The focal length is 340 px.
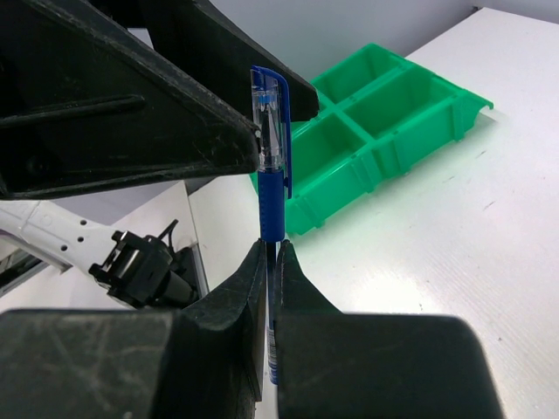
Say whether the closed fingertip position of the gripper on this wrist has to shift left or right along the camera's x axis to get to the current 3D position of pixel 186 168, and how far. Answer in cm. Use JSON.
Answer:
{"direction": "left", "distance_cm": 2.4}

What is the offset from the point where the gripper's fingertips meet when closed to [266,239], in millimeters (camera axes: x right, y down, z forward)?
(-2, -6, -10)

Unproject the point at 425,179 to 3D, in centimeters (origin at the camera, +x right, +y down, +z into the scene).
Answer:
(19.2, -3.8, 47.4)

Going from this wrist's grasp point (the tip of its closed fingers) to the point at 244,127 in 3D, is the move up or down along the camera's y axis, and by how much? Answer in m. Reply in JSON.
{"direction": "up", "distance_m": 0.041}

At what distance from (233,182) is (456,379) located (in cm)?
64.4

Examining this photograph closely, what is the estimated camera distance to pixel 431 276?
388 millimetres

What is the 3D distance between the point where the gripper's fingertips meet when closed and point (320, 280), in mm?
312

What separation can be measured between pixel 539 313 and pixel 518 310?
0.65 inches

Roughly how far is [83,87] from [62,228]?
365 mm

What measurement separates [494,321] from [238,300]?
34.3 centimetres

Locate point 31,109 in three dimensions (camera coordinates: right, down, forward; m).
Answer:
(-0.081, -0.031, 0.107)

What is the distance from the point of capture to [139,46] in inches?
3.66

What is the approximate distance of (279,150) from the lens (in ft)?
0.412

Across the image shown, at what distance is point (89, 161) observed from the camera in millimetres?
111

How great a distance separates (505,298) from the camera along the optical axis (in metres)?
0.343

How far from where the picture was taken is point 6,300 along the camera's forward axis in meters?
0.740

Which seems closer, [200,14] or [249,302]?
[249,302]

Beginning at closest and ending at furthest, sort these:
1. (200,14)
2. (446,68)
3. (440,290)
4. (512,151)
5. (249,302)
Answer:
(249,302) < (200,14) < (440,290) < (512,151) < (446,68)

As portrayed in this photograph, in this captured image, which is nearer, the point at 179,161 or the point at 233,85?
the point at 179,161

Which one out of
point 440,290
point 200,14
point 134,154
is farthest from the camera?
point 440,290

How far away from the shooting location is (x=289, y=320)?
0.034m

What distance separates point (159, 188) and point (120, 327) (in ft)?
2.425

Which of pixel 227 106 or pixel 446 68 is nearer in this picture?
pixel 227 106

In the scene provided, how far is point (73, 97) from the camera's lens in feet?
0.333

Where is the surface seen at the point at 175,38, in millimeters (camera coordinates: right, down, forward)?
(-49, -75, 151)

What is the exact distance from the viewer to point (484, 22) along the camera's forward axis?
25.00 inches

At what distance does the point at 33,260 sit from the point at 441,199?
90.3cm
